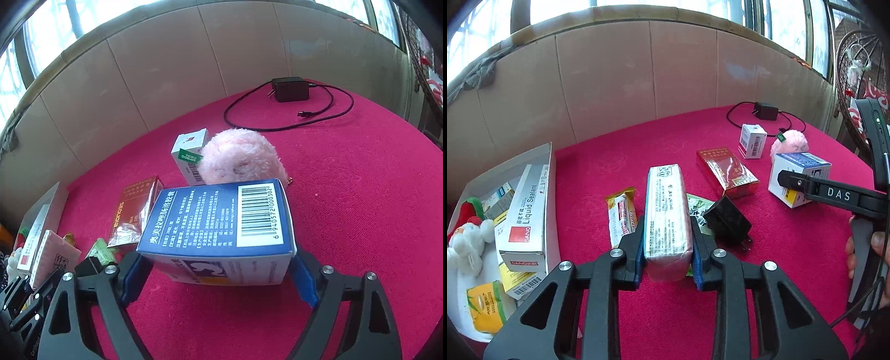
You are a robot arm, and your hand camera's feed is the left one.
Along the viewing direction, how far away is the pink plush ball at pixel (241, 161)? Measure in cm.
Answer: ~10.5 cm
What is the longest measurement of the pink plush ball at pixel (241, 161)? Measure in cm.
Answer: ~5.5 cm
